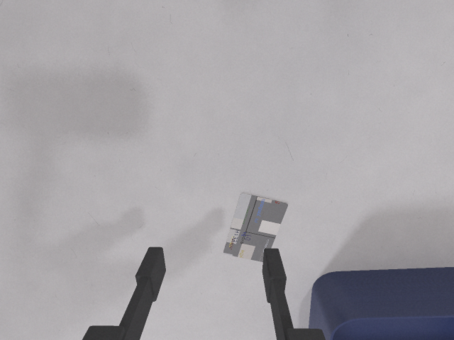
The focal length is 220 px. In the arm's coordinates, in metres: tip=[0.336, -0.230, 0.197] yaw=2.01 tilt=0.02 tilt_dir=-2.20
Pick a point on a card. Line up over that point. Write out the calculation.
Card: pixel (254, 227)
Going straight down, the gripper lands at: (221, 190)
Error right in the picture ~ 0.038 m
Error up in the picture ~ -0.046 m
Picture right, in the arm's axes = (cos(yaw), sin(yaw)) = (cos(2.01), sin(2.01)) = (-0.425, 0.905)
Picture up, in the arm's axes = (-sin(yaw), cos(yaw)) = (-0.905, -0.425)
Move = error right * picture right + error up * picture up = 0.038 * (-0.425, 0.905) + (-0.046) * (-0.905, -0.425) = (0.025, 0.054) m
New position = tip + move = (0.336, -0.230) + (0.025, 0.054) = (0.361, -0.176) m
Distance to move = sqrt(0.025**2 + 0.054**2) = 0.060 m
Lined up before the move (within 0.02 m)? 0.060 >= 0.02, so no
